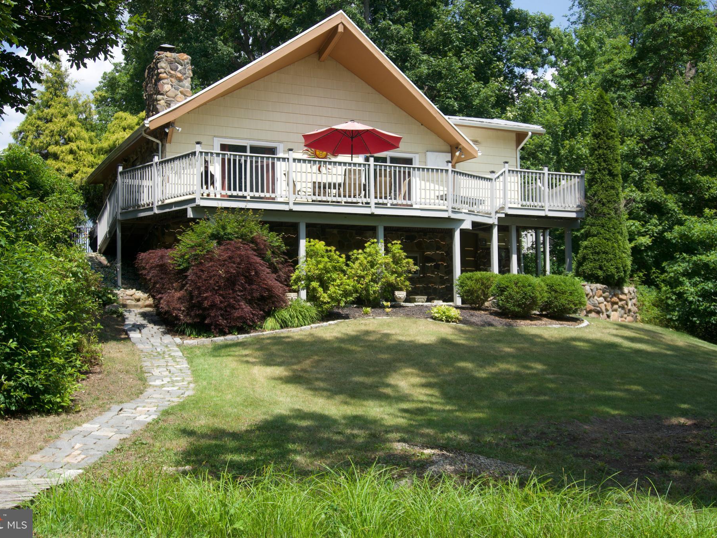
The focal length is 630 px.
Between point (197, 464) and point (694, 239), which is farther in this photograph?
point (694, 239)

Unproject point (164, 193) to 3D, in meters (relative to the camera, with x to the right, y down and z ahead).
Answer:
(-4.49, -1.75, 14.52)

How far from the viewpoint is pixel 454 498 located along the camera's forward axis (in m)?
4.37

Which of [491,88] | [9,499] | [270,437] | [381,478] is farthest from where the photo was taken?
[491,88]

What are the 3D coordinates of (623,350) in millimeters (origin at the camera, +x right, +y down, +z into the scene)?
(5116, 1585, 12246)

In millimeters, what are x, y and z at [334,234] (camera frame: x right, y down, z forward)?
(-666, -938, 17210)

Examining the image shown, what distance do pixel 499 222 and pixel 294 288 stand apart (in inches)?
294

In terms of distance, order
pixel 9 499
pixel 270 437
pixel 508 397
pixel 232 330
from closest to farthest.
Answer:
pixel 9 499, pixel 270 437, pixel 508 397, pixel 232 330

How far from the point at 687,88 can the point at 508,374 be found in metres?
18.4

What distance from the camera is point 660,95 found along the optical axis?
2500 cm

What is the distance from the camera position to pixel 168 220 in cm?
1559

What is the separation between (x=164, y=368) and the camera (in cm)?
993

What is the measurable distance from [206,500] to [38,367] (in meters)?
3.84

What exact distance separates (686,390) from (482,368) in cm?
297

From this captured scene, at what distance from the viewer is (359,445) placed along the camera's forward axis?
247 inches

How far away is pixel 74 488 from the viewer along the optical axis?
4.55 m

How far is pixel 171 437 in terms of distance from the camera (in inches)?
253

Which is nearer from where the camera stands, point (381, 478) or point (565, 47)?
point (381, 478)

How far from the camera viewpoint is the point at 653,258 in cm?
2084

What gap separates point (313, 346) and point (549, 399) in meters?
4.38

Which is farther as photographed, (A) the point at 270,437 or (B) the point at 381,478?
(A) the point at 270,437

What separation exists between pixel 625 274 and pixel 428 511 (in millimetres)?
14852

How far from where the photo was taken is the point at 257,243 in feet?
42.5
